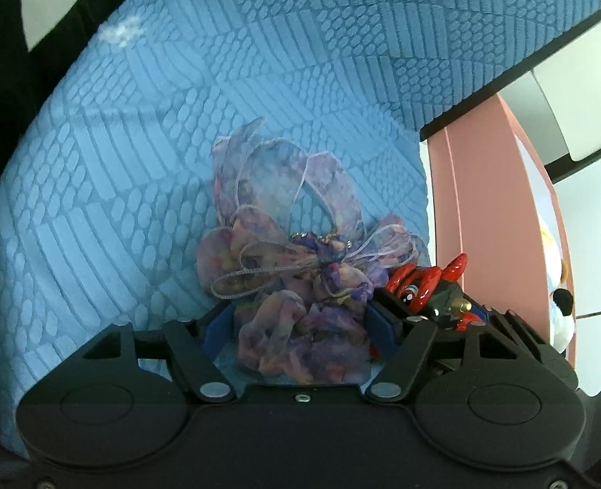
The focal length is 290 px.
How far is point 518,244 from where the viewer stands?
206 mm

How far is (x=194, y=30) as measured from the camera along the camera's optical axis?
187 millimetres

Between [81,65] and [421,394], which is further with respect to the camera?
[81,65]

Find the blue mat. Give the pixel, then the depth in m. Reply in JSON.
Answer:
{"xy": [147, 153], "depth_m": 0.155}

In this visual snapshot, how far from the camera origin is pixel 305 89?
0.238 metres

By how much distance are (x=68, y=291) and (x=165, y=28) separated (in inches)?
8.39

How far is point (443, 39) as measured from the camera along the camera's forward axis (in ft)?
0.672

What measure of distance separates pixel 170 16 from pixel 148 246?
20.2 centimetres

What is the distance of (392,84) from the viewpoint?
0.268m

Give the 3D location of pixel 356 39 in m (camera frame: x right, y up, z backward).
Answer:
(0.054, 0.198, -0.228)

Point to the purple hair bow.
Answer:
[288,258]

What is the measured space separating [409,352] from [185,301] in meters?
0.119

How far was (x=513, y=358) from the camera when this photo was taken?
0.065 meters

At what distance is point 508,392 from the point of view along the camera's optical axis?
0.049m

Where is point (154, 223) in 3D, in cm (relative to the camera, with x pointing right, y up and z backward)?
(-8.3, 1.1, -15.0)

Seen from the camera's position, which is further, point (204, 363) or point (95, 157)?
point (95, 157)

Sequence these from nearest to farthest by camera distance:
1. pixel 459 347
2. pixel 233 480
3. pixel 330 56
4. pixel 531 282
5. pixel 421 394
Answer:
pixel 233 480
pixel 421 394
pixel 459 347
pixel 531 282
pixel 330 56

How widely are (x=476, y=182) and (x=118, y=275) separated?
0.323m

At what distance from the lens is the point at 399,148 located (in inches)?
11.54
